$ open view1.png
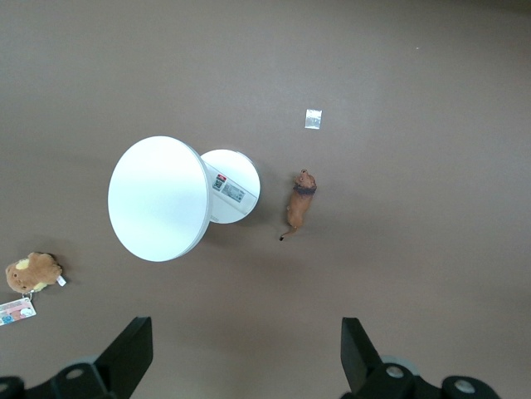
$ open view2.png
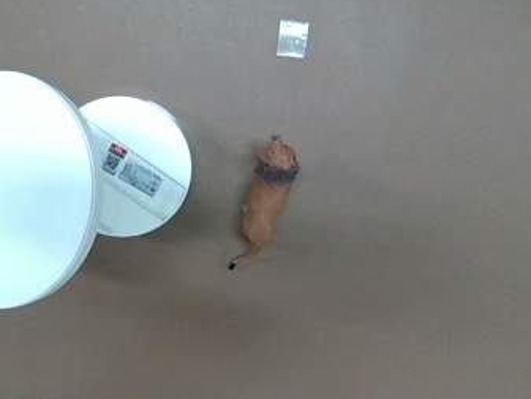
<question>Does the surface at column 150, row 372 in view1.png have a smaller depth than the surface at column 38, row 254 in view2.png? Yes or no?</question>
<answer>No.</answer>
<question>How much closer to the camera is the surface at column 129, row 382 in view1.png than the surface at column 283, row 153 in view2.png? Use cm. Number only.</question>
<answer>34.3</answer>
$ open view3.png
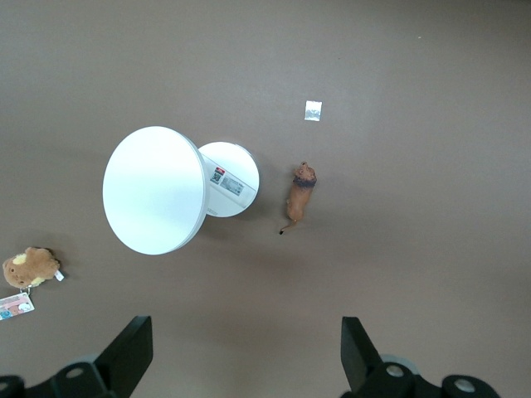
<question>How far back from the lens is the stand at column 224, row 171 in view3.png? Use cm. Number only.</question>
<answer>50.0</answer>
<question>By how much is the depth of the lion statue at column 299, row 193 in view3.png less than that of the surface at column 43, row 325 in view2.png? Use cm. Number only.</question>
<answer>7.3</answer>
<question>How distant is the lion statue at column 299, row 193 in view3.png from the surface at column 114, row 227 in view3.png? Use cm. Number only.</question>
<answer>26.2</answer>
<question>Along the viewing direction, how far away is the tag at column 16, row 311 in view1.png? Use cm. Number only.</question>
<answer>58.0</answer>
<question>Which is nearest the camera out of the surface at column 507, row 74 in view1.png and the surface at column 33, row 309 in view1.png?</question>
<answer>surface at column 507, row 74 in view1.png</answer>
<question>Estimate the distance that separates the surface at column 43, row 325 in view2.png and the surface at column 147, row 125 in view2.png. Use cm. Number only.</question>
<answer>21.6</answer>
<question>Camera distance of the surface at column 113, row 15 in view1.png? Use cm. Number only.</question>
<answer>49.4</answer>
